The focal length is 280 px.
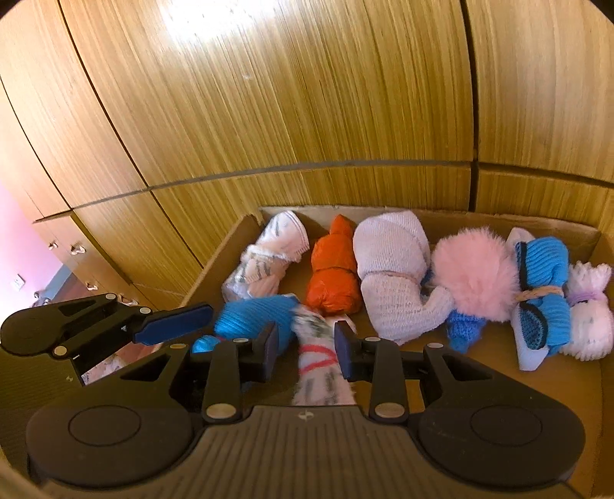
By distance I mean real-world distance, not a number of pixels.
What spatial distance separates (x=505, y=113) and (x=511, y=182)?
49 millimetres

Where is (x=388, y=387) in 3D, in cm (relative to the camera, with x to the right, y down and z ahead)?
(2.1, 3.3, 6.5)

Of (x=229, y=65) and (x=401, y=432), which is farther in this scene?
(x=229, y=65)

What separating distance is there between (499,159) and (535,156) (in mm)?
28

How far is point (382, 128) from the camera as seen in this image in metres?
0.166

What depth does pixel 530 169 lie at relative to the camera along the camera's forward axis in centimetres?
14.3

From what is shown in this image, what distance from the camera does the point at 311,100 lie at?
166 millimetres

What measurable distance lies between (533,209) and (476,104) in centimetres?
9.0

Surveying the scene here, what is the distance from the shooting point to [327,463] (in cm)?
4.1

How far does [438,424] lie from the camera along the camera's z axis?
4.8 centimetres

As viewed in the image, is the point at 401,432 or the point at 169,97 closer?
the point at 401,432

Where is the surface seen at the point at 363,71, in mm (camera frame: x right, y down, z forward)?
(35, -108, 142)

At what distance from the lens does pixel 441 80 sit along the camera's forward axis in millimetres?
130

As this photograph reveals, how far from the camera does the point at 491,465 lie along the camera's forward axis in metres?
0.033

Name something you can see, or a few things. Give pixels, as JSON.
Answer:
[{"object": "white fluffy roll", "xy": [587, 319]}, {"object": "blue-and-white roll", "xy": [541, 292]}]

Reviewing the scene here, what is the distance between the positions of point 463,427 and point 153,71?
10.68 inches

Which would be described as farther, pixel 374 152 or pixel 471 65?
pixel 374 152

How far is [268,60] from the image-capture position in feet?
0.500
